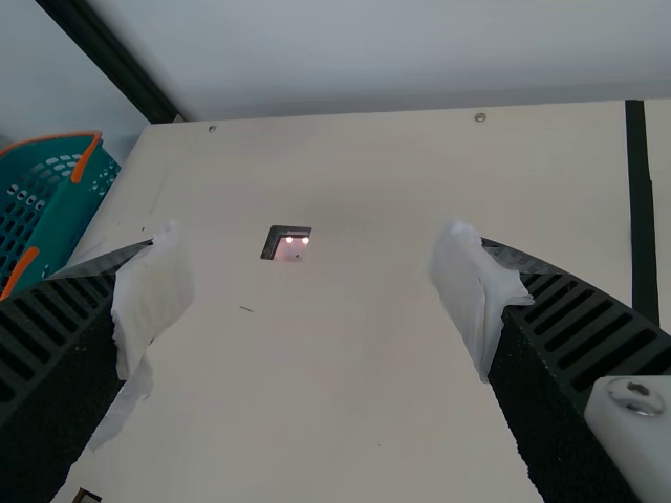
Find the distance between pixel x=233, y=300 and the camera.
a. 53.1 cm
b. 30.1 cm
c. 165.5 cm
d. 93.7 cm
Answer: a
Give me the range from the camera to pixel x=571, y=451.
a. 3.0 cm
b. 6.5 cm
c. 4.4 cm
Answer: b
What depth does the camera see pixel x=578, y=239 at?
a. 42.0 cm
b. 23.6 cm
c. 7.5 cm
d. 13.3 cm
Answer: a
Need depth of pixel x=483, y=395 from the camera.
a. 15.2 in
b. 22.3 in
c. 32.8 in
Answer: a
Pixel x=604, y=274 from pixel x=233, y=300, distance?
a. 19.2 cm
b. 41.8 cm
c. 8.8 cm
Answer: b
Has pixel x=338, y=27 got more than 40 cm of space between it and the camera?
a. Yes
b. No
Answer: a
